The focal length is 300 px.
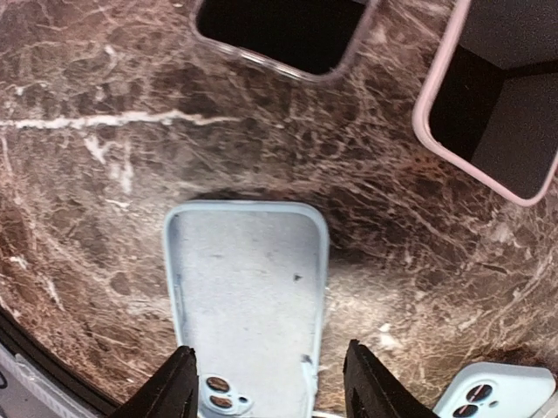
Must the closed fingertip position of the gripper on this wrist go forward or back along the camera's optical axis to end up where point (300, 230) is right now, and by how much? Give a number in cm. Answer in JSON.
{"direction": "forward", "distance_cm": 4.0}

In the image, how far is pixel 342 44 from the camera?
0.10m

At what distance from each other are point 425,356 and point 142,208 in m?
0.17

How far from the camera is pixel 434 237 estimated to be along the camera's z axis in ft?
0.40

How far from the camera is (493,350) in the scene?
128 millimetres

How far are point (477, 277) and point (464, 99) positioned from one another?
86 mm

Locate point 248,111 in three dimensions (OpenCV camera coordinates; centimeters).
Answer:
(-1.0, -4.3, 12.7)

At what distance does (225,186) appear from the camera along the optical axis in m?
0.14

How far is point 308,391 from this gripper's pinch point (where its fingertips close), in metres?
0.09

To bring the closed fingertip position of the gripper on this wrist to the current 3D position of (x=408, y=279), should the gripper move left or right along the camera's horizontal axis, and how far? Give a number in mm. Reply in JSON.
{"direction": "right", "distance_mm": 65}

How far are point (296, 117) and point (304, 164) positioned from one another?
20 mm

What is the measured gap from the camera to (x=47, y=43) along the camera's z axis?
0.14m

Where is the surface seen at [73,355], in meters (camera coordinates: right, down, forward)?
(-0.168, 0.124, 0.195)

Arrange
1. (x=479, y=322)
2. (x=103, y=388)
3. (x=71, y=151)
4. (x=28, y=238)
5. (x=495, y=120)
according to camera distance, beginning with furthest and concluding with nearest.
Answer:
1. (x=103, y=388)
2. (x=28, y=238)
3. (x=71, y=151)
4. (x=479, y=322)
5. (x=495, y=120)

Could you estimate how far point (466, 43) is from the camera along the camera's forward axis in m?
0.09

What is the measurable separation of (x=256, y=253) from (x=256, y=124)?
59mm

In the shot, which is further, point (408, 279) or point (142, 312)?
point (142, 312)

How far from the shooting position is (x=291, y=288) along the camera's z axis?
14.1 cm

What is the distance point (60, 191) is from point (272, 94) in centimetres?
14.4

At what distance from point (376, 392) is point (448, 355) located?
0.339ft

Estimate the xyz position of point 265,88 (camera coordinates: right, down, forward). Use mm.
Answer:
(-2, -53, 123)

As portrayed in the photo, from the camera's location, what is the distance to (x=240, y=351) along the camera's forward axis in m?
0.15

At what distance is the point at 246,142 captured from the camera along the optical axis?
0.427 feet

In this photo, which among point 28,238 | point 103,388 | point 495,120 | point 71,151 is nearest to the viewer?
point 495,120

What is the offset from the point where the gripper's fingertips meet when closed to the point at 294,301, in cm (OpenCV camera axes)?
(1.1, -0.7, 4.9)

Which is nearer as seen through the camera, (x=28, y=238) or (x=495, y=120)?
(x=495, y=120)
